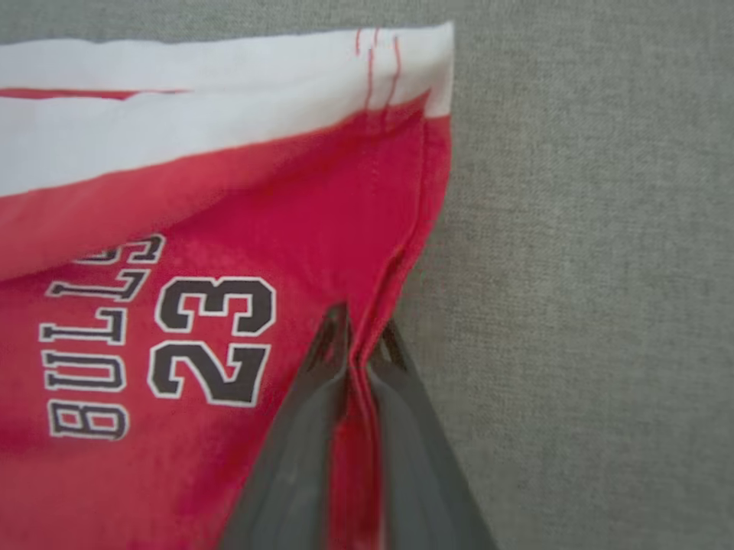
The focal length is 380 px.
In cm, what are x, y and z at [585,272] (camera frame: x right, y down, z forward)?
(5.8, -0.1, 9.9)

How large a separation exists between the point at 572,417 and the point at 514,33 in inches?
4.35

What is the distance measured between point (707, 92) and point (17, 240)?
7.83 inches

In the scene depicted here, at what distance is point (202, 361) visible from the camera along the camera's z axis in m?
0.10

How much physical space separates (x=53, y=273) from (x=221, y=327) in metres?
0.05

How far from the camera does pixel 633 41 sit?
0.348 feet

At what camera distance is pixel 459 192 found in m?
0.10

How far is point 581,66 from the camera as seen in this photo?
106 millimetres

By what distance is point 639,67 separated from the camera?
0.10 m

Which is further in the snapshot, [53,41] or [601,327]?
[53,41]

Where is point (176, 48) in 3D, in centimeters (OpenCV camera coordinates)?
(-5.9, -7.0, 11.4)

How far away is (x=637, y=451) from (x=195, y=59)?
16.5 centimetres

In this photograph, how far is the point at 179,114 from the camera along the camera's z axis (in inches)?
3.97

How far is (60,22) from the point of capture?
0.431ft

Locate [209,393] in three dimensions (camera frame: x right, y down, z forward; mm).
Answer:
(-41, 31, 97)

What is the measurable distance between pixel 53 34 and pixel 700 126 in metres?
0.21

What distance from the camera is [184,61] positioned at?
11.2 centimetres

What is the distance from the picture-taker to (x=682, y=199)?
9.9cm

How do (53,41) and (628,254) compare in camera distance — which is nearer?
(628,254)

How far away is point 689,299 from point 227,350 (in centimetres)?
12.2
